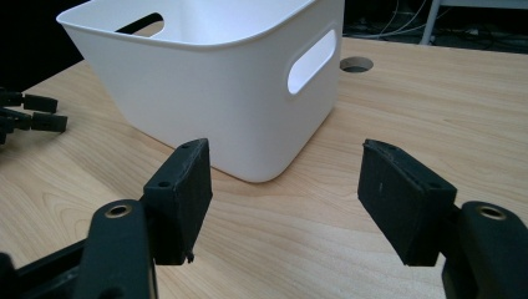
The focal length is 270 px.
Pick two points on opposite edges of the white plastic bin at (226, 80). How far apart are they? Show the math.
Physical size ≈ 25.3 cm
Opposite edges: (107, 90), (335, 90)
Size in pixels = 335 - 107 = 228 px
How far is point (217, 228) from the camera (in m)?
0.243
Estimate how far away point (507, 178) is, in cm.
23.4
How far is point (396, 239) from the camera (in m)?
0.080
